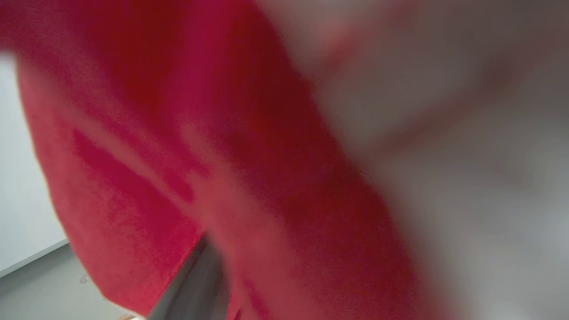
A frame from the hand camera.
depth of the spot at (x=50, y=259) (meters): 0.534
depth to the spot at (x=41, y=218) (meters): 0.455
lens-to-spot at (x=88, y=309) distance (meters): 0.473
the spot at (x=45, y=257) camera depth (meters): 0.533
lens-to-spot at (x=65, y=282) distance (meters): 0.502
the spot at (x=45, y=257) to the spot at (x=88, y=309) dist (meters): 0.207
